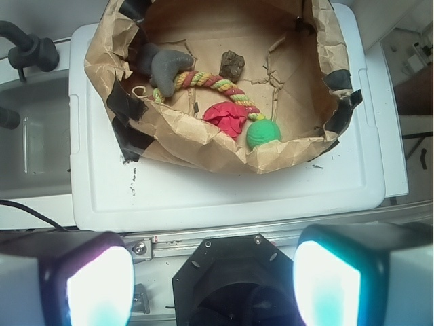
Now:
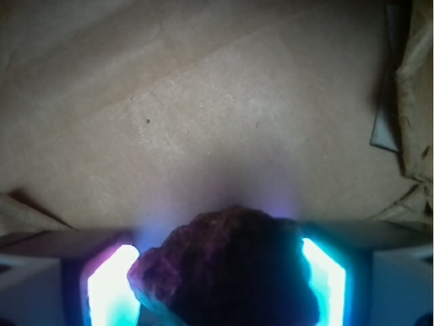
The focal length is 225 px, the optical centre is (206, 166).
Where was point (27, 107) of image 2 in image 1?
[197, 31]
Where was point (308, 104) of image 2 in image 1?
[252, 53]
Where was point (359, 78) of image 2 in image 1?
[265, 52]
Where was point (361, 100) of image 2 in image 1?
[263, 56]
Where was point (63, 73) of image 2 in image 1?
[207, 28]
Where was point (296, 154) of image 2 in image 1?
[245, 61]
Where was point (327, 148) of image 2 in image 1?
[252, 62]
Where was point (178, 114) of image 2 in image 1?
[226, 45]
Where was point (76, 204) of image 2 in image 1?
[199, 54]
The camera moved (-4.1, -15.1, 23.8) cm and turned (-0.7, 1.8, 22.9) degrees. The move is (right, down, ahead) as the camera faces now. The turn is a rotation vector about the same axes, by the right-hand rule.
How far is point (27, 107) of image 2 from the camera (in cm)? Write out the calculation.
In image 1: (197, 31)
Lens distortion: too large to triangulate
Depth by eye ≈ 6.2 cm
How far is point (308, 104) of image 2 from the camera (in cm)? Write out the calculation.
In image 1: (252, 53)
Lens distortion: small
With the camera's turn undone = (252, 53) rotated by (0.7, -1.8, -22.9) degrees = (197, 42)
Disparity in x = 197 − 308 = -111 px
Pixels from centre = 197 − 206 = -9 px
Depth = (focal length × move right − pixels from centre × move ahead) / disparity = (225 × (-4.1) − (-9) × 23.8) / (-111) = (-922.5 − (-214.2)) / (-111) = -708.3 / (-111) = 6.4 cm
